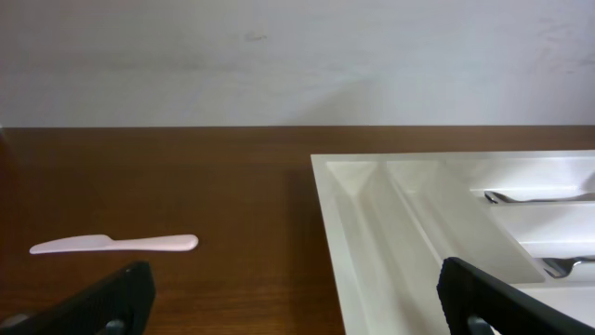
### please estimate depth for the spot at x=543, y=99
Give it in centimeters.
61.3 cm

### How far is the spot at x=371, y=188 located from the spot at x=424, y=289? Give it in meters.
0.158 m

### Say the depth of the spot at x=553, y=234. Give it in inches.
13.6 in

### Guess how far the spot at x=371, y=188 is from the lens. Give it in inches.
16.0 in

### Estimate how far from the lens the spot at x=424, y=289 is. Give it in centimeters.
27.5 cm

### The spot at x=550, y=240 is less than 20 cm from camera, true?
No

